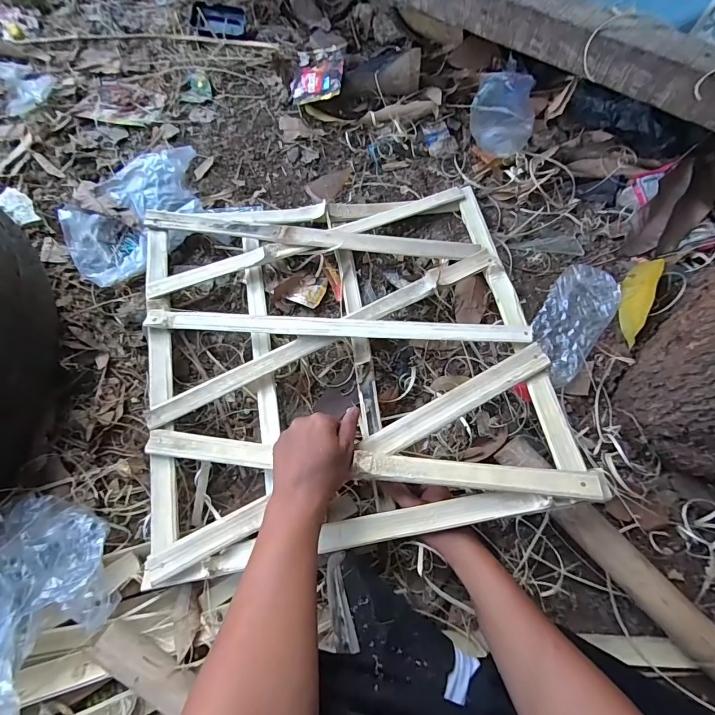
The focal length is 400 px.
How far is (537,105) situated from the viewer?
0.748 m

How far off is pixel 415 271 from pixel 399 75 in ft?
1.226

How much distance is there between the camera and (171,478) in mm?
470

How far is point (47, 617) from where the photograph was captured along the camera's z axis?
42.6cm

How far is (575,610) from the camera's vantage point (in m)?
0.472

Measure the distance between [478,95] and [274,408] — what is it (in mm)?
646

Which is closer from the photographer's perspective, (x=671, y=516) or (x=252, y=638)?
(x=252, y=638)

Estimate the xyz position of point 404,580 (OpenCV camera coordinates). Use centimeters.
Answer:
(5.6, 27.0, 48.2)

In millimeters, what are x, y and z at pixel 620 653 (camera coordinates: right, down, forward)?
(293, 330, 444)

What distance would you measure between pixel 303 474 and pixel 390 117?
0.645 meters

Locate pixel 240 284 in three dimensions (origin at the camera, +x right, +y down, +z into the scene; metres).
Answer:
(-0.180, -0.113, 0.614)

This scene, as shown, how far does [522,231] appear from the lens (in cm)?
64.3

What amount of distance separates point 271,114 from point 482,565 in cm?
79.7

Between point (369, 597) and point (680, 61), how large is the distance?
0.693m

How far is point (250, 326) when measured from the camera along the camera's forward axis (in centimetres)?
53.0

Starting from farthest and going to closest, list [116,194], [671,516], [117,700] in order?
[116,194]
[671,516]
[117,700]

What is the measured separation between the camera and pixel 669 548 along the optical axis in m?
0.495

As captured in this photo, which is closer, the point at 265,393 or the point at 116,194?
the point at 265,393

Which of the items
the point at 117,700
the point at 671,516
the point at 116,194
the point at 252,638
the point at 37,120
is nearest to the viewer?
the point at 252,638

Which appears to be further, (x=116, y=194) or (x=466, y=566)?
(x=116, y=194)

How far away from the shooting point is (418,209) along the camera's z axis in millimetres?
640

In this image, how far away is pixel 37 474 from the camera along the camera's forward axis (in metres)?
0.487

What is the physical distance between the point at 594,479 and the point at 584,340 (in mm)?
227
